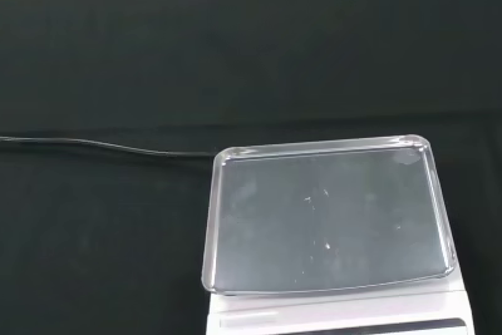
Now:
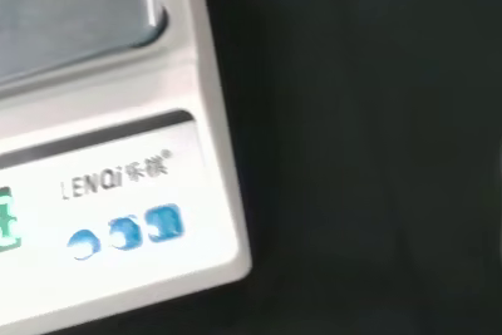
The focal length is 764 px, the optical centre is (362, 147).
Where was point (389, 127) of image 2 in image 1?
out of view
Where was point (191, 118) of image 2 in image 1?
[463, 324]
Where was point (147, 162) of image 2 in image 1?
out of view
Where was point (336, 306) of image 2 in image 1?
out of view
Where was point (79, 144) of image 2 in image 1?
[398, 328]
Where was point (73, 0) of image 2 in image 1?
[397, 243]
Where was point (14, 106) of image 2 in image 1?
[363, 299]
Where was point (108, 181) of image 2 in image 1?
out of view
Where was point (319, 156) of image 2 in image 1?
out of view
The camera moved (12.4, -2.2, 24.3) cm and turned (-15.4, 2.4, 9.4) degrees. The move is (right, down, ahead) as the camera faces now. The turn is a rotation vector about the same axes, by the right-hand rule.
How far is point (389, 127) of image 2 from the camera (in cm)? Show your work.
Match in image 1: out of view, so can't triangulate
Depth by eye: about 35.8 cm
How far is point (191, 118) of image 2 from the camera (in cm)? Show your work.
Match in image 1: (463, 324)
Lens distortion: small
Without the rotation = (463, 324) rotated by (15.4, -2.4, -9.4) degrees = (439, 100)
Parallax in x = 439 - 191 = 248 px
Pixels from centre = 439 - 362 = 77 px
Depth = (focal length * move right - pixels from centre * move ahead) / parallax = (764 * 12.4 - 77 * 24.3) / 248 = (9473.6 - 1871.1) / 248 = 7602.5 / 248 = 30.7 cm
